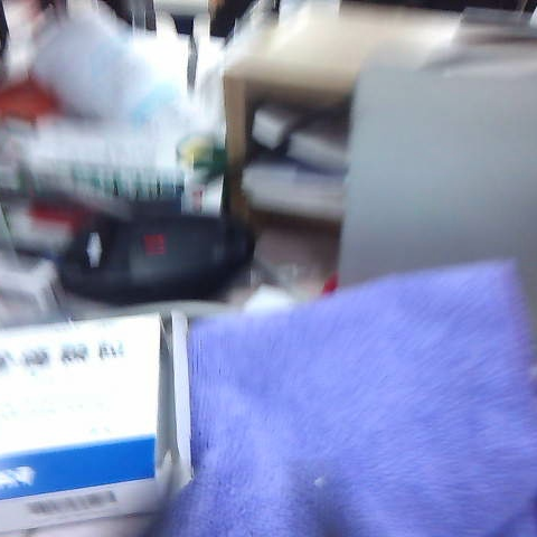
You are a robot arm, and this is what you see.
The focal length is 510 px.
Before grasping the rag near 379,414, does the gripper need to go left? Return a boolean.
false

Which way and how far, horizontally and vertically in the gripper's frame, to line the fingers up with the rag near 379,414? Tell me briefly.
Shift 0.041 meters right and 0.074 meters down.

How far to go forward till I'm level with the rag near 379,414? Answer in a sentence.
The along-axis distance from the fingertips to the rag near 379,414 works out to 0.080 meters.

